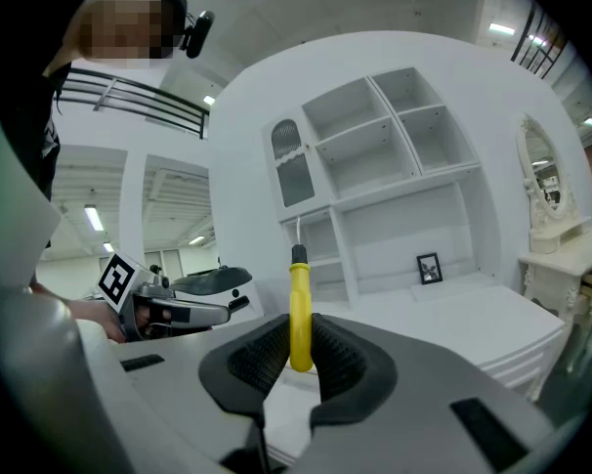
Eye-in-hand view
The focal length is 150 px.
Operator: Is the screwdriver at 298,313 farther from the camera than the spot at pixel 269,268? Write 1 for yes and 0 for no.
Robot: 0
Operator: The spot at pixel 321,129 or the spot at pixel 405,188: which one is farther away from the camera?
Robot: spot at pixel 321,129
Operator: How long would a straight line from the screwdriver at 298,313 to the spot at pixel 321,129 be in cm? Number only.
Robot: 115.3
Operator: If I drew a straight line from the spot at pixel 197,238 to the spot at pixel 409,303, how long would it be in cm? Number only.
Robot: 619.3
